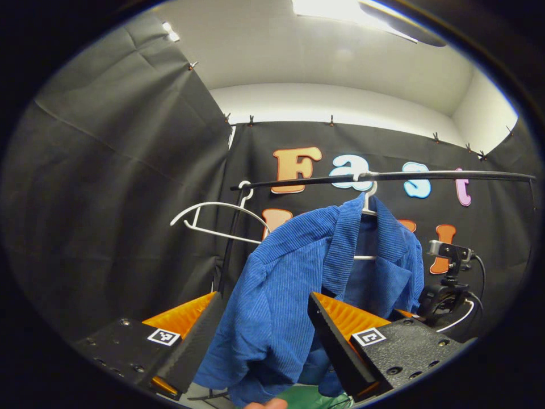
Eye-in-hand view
Which sits closer to the camera, the spot at pixel <326, 228> or the spot at pixel <149, 191>, in this frame?
The spot at pixel <326, 228>.
Compute the depth difference, the spot at pixel <268, 158> minus the spot at pixel <131, 281>. Answer in meters.
About 0.596m.
Give me the range from the camera to the spot at pixel <399, 280>. Answer in meters.
About 0.221m.
Check if the spot at pixel <309, 252> is closer to camera than the spot at pixel <159, 180>. (yes/no)
Yes.
dist the spot at pixel <159, 180> to the spot at pixel <131, 281> in meters?
About 0.449m.
need distance the spot at pixel <149, 191> to the spot at pixel <309, 252>
Answer in meters.
About 0.605m.
distance from the spot at pixel <268, 158> to the spot at pixel <326, 228> in meters?
About 0.839m.
